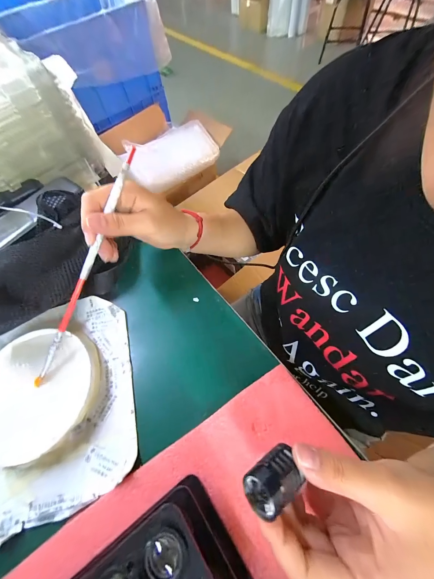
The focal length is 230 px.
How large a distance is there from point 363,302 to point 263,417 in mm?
146

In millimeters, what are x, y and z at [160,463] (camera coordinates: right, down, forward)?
(-48, 149, 197)

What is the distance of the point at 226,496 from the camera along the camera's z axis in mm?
186

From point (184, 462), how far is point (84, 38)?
1.273m

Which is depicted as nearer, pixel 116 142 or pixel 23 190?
pixel 23 190

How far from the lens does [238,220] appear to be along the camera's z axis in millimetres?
369

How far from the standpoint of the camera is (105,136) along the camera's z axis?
1063mm

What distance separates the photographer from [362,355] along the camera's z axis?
240 millimetres

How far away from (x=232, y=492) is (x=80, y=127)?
48.2 centimetres

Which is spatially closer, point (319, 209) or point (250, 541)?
point (250, 541)

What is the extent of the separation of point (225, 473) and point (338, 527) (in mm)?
83

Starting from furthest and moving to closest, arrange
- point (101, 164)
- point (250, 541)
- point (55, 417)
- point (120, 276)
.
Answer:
point (101, 164), point (120, 276), point (55, 417), point (250, 541)

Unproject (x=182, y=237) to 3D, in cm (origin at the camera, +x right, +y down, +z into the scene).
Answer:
(-3.9, -5.9, 26.0)

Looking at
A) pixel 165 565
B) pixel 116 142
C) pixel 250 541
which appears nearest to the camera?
pixel 165 565

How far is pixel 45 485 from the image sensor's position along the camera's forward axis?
8.04 inches

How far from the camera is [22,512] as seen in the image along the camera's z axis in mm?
195

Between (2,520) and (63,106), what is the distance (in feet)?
1.486

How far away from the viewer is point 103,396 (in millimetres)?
235

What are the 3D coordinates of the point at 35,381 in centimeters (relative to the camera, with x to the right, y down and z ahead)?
(-18.5, 9.3, 23.4)

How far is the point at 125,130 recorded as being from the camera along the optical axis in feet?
3.647

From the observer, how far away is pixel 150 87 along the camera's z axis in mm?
1059

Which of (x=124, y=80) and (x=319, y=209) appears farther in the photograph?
(x=124, y=80)

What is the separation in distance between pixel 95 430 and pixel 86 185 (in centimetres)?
36.5
